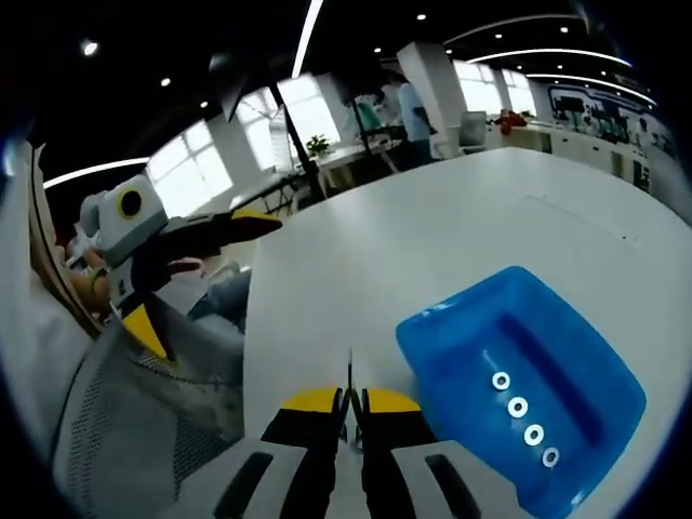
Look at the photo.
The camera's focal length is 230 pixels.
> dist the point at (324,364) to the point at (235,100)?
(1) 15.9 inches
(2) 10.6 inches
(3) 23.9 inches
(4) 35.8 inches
(4) 35.8 inches
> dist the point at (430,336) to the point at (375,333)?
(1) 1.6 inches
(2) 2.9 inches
(2) 2.9 inches
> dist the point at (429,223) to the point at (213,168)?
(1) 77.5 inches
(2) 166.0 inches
(2) 166.0 inches
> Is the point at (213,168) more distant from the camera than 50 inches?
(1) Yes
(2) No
(1) Yes
